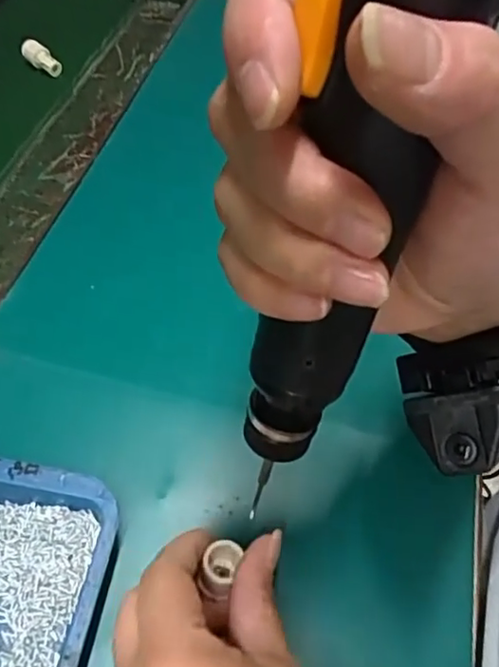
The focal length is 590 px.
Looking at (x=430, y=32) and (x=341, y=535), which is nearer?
(x=430, y=32)

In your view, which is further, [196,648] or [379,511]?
[379,511]

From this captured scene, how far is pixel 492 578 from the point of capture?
28.3 centimetres

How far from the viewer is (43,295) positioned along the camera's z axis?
388 millimetres

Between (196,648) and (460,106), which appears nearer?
(460,106)

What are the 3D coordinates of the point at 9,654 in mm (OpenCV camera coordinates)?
(-106, 142, 259)

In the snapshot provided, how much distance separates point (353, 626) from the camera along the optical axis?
1.011ft

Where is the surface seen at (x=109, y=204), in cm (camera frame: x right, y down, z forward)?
(-10.7, -9.9, 45.0)

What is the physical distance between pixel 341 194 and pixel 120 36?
0.539m

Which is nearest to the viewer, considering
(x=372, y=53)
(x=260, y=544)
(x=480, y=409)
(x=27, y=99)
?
(x=372, y=53)

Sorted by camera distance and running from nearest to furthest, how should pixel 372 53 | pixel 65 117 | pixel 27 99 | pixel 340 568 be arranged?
1. pixel 372 53
2. pixel 340 568
3. pixel 65 117
4. pixel 27 99

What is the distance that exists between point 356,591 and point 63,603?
152 millimetres

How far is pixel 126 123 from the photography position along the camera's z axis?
507 millimetres

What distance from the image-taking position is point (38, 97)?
0.857 m

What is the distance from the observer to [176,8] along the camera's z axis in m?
0.612

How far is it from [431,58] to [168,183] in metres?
0.404

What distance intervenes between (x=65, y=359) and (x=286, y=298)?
0.773 ft

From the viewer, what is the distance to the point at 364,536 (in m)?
0.332

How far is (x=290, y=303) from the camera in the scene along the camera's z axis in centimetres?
15.5

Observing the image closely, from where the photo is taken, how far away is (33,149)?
0.471m

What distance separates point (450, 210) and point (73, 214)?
34.5 centimetres

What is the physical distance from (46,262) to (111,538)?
20.9cm

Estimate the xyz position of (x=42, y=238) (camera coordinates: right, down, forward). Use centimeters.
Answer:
(-14.7, -6.7, 41.6)
